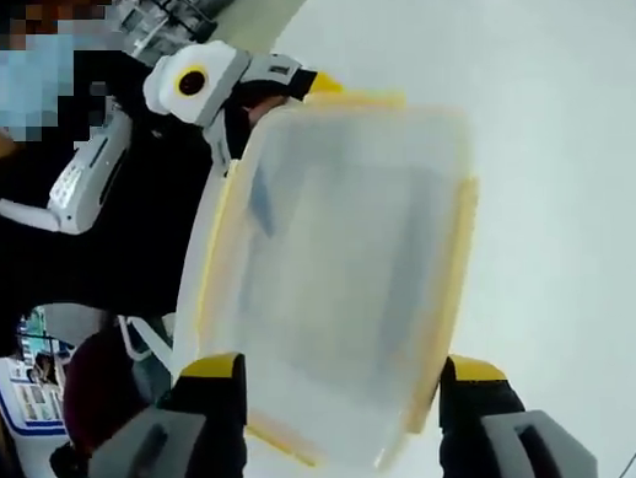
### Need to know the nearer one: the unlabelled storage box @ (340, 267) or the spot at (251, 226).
It's the unlabelled storage box @ (340, 267).

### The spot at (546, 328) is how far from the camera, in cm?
Estimated at 11.9 cm.

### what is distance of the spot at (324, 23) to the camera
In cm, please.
About 28.2 cm from the camera.

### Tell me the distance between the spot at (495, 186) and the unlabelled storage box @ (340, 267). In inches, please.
~5.3 in

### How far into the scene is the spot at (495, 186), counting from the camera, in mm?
Close to 156 mm.

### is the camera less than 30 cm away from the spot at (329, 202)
yep

